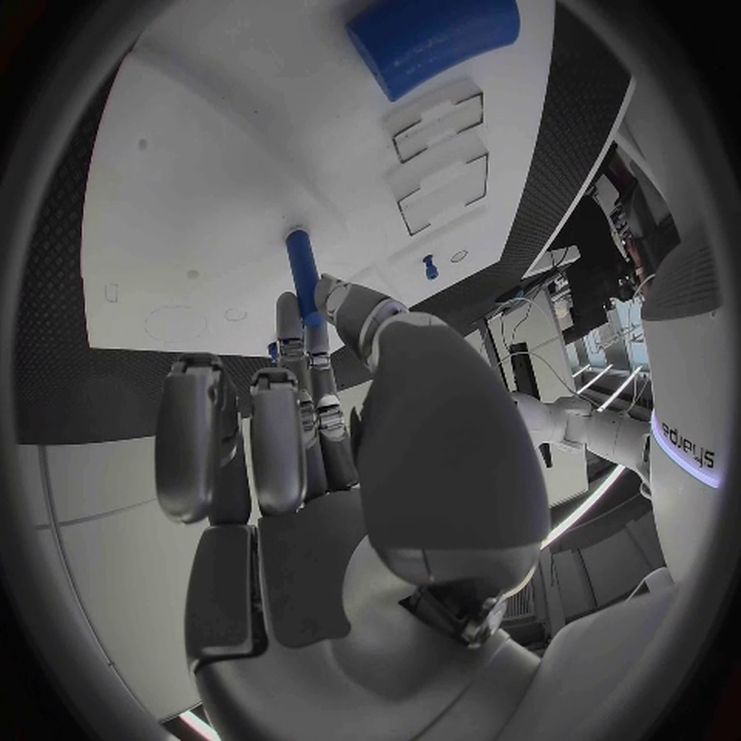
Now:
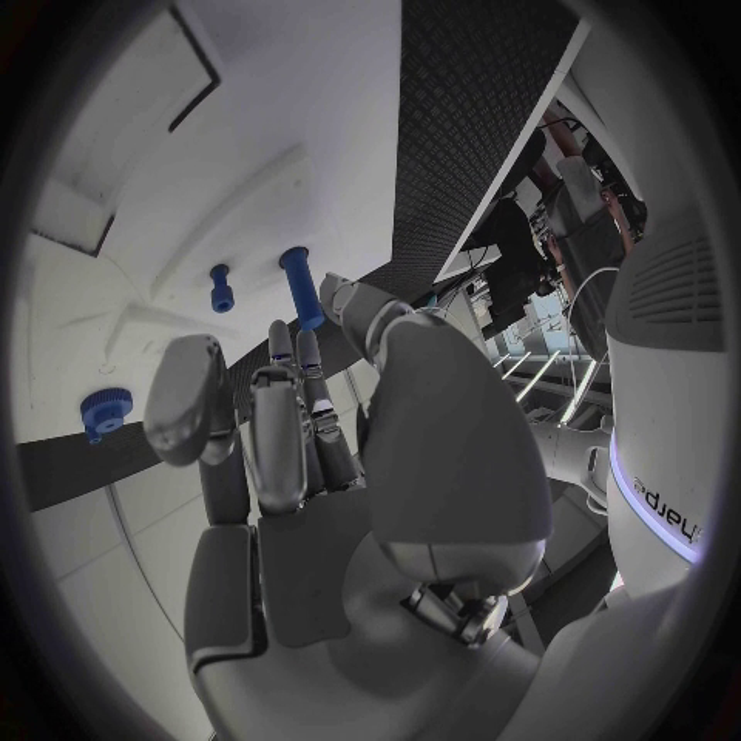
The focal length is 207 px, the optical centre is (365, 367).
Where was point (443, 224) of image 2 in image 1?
[534, 236]
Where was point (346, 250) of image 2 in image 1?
[479, 252]
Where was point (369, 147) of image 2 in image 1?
[506, 203]
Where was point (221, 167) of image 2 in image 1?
[453, 209]
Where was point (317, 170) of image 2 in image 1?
[483, 213]
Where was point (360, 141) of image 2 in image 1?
[503, 201]
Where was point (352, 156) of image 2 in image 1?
[498, 207]
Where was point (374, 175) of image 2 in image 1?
[504, 214]
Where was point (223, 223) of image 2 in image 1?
[441, 231]
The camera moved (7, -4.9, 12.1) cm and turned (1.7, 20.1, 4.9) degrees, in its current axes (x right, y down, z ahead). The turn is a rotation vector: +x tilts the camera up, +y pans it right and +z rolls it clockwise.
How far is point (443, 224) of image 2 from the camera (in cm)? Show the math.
Same point in image 1: (534, 236)
Lens distortion: too large to triangulate
Estimated depth ≈ 21.7 cm
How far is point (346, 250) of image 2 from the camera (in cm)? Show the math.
Same point in image 1: (479, 252)
Lens distortion: too large to triangulate
Estimated depth ≈ 16.9 cm
